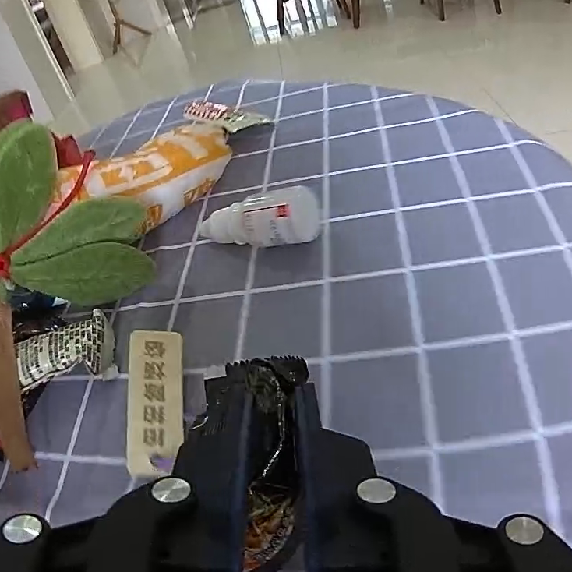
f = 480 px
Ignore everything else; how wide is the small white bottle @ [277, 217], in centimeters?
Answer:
2.2 cm
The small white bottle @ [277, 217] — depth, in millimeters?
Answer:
200 mm
